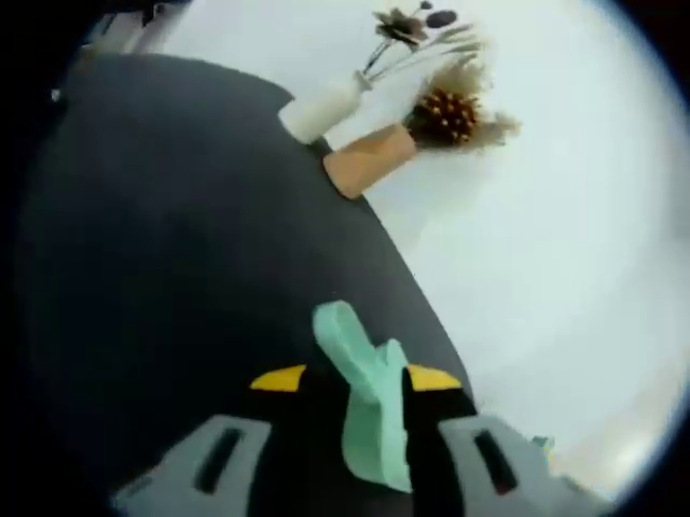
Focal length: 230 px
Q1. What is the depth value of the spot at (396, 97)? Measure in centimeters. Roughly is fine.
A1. 37 cm

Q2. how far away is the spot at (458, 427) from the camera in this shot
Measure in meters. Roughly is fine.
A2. 0.05 m

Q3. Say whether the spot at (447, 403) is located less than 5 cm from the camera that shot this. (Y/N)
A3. N

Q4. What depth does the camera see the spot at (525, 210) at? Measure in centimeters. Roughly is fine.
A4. 45 cm

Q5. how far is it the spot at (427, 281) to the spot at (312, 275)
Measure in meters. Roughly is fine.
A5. 0.47 m

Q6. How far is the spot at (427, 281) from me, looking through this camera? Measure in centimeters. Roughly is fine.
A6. 59 cm

